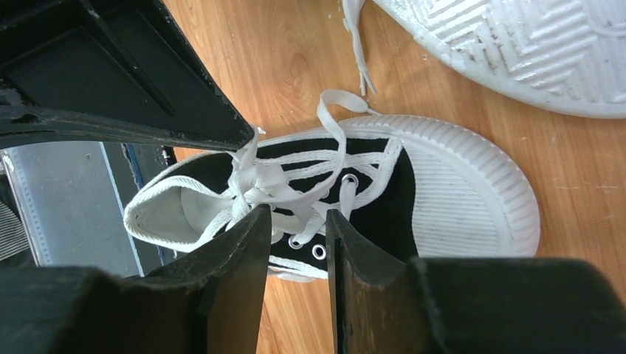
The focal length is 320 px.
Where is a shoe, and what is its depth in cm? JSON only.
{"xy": [429, 189], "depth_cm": 14.4}
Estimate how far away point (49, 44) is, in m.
0.11
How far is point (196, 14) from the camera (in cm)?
26.7
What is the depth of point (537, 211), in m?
0.14
